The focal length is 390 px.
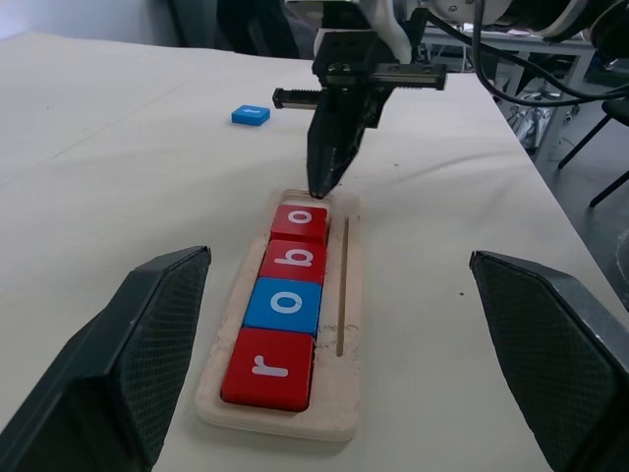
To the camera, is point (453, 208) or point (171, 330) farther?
point (453, 208)

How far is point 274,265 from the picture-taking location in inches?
7.95

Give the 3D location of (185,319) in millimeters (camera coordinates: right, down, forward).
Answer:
(-27, 17, 82)

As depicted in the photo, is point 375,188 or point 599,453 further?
point 375,188

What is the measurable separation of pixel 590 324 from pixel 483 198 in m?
0.252

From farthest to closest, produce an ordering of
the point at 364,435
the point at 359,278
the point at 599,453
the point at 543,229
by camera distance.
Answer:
the point at 543,229 → the point at 359,278 → the point at 364,435 → the point at 599,453

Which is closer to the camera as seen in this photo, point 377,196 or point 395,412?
point 395,412

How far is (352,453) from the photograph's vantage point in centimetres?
13.5

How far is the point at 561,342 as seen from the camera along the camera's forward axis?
0.224 feet

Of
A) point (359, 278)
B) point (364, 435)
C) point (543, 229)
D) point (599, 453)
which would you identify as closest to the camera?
point (599, 453)

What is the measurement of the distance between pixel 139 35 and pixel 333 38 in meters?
0.849

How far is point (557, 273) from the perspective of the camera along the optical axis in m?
0.075

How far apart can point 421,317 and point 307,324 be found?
0.058m

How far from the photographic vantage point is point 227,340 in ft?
0.535

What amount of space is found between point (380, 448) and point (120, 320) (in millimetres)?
111

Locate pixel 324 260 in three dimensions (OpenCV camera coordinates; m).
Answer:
(0.005, 0.012, 0.209)

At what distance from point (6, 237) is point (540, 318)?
0.271 meters

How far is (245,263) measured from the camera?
20.8cm

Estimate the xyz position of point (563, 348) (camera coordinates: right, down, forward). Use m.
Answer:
(0.044, 0.020, 0.068)

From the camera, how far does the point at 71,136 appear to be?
0.351 m

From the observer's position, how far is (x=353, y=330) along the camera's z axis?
172 millimetres

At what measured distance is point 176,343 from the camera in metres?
0.077

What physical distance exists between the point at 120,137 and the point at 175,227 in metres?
0.174
